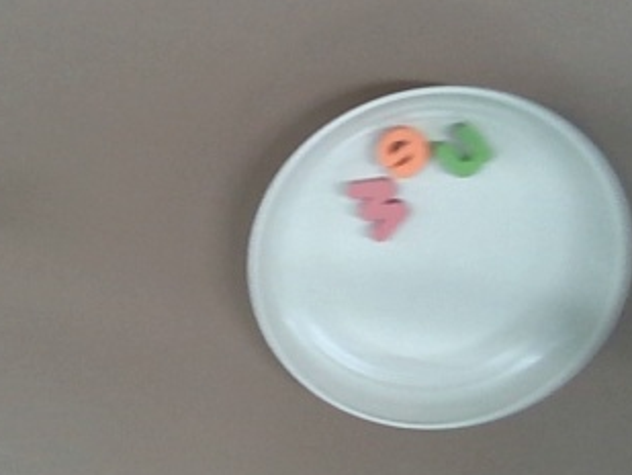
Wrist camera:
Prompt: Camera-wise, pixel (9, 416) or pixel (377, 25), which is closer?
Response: pixel (377, 25)

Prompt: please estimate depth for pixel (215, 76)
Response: around 413 mm

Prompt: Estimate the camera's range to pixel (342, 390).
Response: around 463 mm

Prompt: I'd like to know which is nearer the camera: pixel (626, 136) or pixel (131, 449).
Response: pixel (626, 136)

